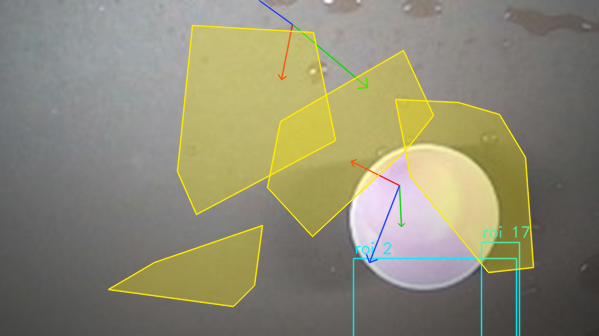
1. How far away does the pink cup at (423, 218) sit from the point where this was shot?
589 millimetres.
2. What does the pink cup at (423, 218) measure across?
85 millimetres.
